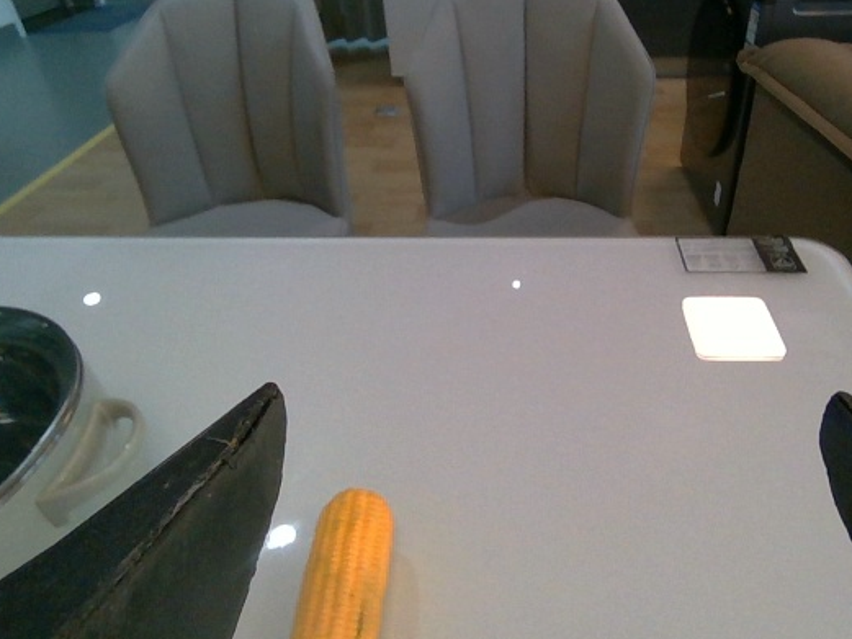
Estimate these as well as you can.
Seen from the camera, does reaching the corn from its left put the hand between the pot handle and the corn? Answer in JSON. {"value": "yes"}
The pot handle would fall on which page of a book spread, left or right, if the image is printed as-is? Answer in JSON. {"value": "left"}
